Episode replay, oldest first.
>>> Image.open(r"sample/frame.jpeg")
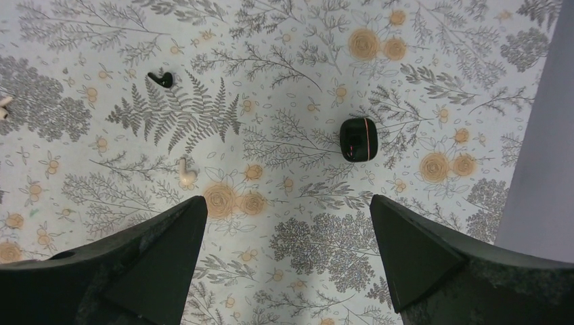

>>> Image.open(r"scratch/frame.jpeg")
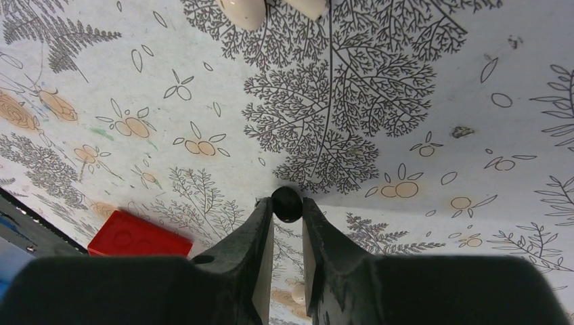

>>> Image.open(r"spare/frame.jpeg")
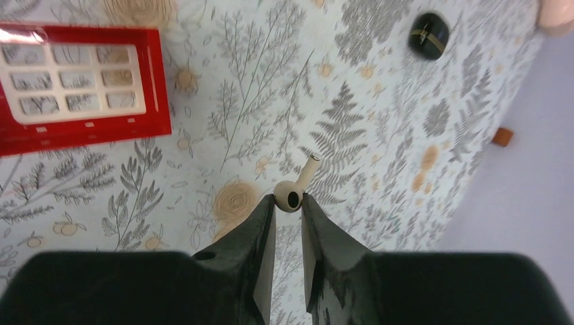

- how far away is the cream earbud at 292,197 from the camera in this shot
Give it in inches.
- 5.4 inches
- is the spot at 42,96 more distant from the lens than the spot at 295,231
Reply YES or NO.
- NO
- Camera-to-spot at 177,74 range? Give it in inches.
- 8.3 inches
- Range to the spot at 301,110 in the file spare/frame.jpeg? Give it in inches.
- 11.1 inches
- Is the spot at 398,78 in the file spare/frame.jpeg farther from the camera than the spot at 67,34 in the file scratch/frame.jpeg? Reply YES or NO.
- YES
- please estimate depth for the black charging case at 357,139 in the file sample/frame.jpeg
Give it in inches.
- 13.6 inches
